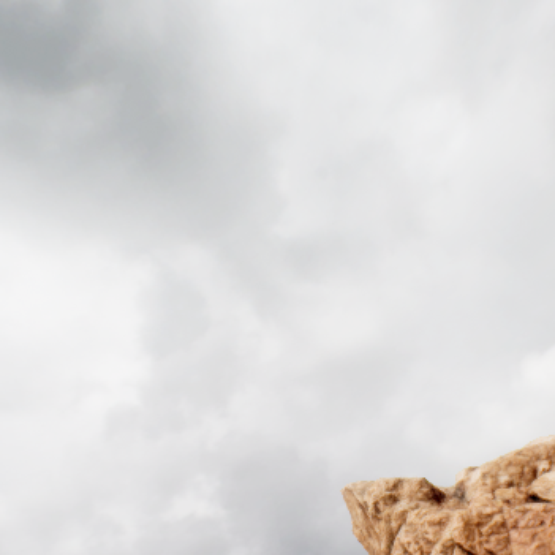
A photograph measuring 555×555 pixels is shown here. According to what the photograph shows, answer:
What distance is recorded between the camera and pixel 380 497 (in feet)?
195

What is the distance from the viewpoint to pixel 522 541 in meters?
44.4

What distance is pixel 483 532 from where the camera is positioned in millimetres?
45961

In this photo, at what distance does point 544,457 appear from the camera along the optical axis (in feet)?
195

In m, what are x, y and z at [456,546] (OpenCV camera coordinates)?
(18.26, 27.50, 46.63)

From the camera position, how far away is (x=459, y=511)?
171 ft

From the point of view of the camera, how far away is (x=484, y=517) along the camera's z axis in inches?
1863

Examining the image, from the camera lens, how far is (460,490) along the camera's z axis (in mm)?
62291

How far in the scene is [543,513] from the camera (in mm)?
46449

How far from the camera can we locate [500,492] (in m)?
57.0

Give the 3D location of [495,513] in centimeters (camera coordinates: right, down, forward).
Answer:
(2276, 2466, 4788)

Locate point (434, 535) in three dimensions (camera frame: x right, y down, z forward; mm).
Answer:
(17011, 28023, 49834)

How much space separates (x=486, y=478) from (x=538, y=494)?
8.24 metres
